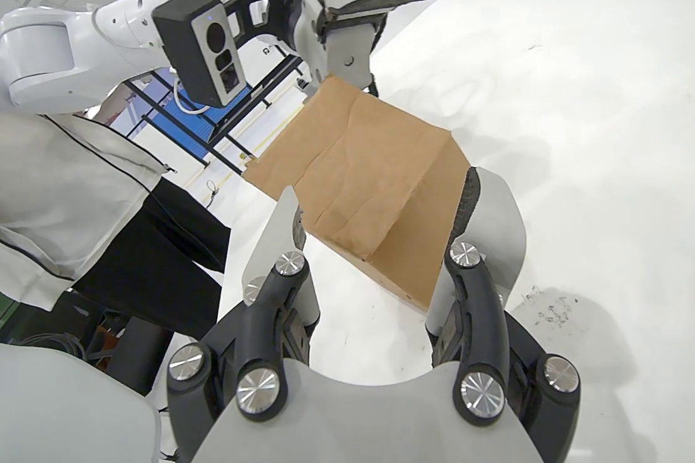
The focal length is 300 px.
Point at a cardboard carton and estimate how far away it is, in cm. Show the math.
Pixel: (377, 178)
Edge pixels: (330, 247), (422, 120)
Size in pixels = √((422 − 330)² + (247 − 120)²) = 157 px
Physical size ≈ 8.3 cm
Distance = focal length × physical size / size in pixels = 300 × 8.3 / 157 = 15.9 cm
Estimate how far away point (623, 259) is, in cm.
14.0
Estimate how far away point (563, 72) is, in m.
0.244
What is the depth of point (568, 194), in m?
0.179
